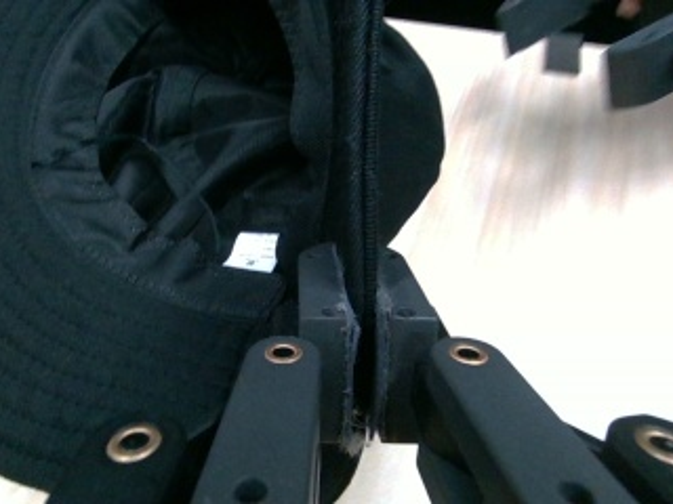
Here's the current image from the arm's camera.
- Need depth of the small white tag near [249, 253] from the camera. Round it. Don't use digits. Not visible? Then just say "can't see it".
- twenty-one centimetres
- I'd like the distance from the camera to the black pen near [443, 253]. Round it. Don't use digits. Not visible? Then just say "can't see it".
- can't see it
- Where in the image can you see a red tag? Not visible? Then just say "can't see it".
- can't see it
